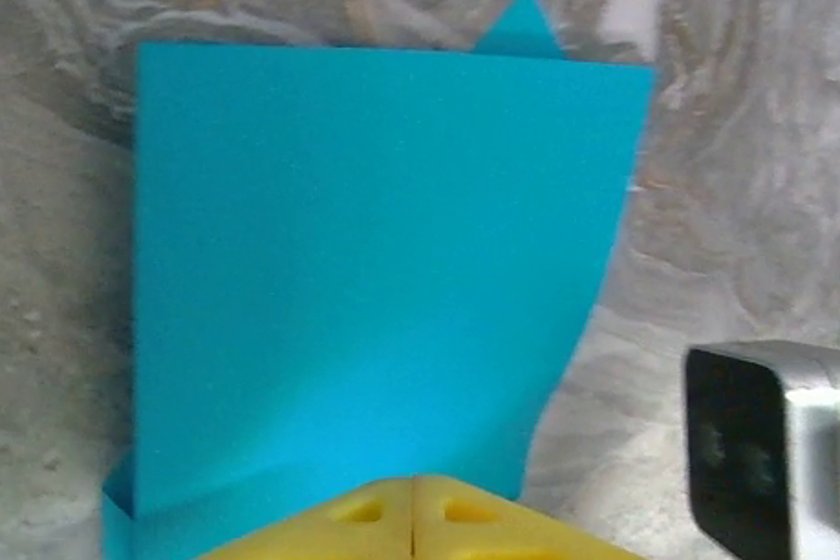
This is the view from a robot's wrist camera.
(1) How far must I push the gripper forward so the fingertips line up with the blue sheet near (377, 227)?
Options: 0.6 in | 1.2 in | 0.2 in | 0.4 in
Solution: 1.2 in
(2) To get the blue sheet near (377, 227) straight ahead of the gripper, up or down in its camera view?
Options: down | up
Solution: up
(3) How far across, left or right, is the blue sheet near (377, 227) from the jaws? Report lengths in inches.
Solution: left by 0.2 in
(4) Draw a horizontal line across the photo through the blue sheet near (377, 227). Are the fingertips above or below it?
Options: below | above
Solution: below
